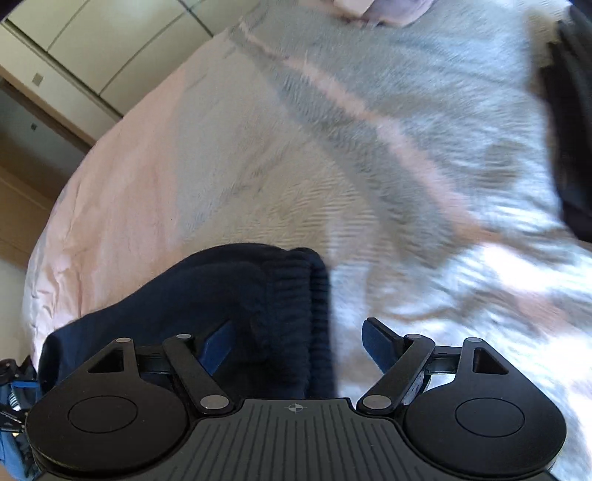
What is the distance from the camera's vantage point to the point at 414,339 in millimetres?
92

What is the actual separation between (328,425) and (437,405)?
2.6 centimetres

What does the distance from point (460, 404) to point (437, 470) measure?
0.020 meters

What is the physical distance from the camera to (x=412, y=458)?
0.037 m

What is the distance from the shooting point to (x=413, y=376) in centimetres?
6.6

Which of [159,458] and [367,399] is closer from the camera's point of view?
[159,458]

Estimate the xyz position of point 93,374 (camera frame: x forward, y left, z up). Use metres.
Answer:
(0.055, 0.057, -0.032)

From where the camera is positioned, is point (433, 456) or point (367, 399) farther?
point (367, 399)

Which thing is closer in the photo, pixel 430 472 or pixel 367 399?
pixel 430 472

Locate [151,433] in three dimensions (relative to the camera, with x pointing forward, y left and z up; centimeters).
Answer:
(4.0, 2.9, -3.4)

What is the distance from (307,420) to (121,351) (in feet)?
0.210

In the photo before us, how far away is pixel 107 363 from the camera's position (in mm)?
66

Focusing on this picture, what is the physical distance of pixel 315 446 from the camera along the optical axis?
42mm

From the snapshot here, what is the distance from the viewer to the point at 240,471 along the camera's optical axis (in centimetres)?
3.5

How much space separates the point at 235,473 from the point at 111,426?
29mm

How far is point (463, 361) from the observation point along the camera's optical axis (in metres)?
0.068

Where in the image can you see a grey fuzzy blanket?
(426, 111)

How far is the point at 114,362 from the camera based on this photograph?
69 millimetres
